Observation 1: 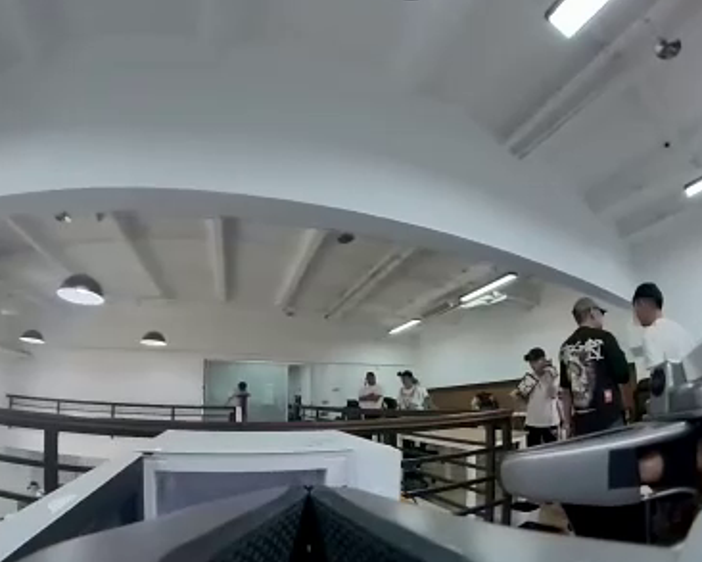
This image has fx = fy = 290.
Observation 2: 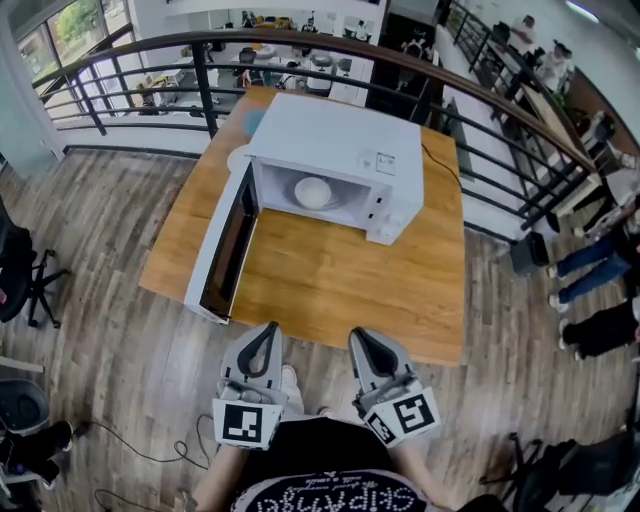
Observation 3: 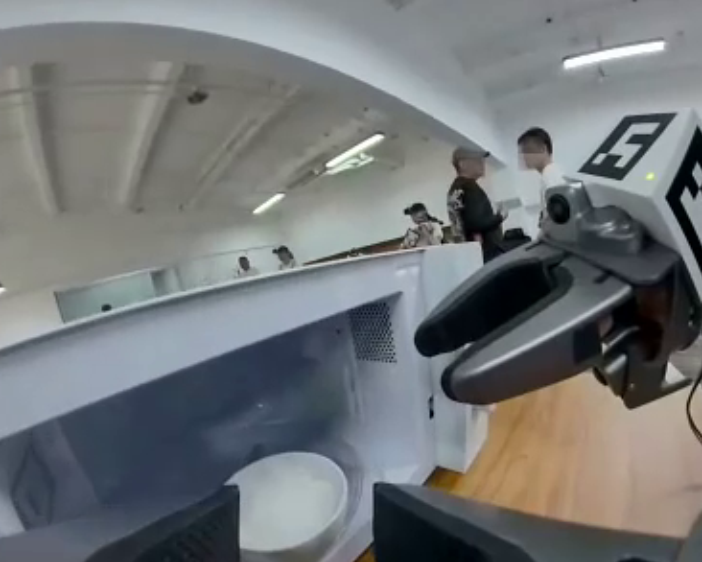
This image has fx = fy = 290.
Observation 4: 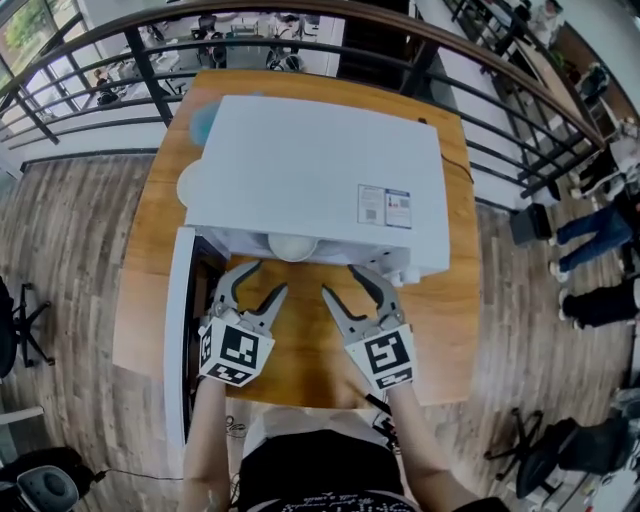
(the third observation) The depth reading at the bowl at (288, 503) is 0.16 m.
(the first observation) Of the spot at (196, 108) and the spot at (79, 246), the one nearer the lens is the spot at (196, 108).
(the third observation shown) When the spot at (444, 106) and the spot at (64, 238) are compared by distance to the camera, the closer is the spot at (444, 106).
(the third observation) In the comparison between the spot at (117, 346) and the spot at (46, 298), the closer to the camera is the spot at (117, 346).
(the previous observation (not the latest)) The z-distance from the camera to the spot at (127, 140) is 3.06 m.
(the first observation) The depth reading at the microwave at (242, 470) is 0.35 m.
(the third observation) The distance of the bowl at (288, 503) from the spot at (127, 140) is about 4.51 m.
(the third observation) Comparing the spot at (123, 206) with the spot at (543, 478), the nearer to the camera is the spot at (543, 478).
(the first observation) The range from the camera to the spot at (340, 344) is 5.59 m.
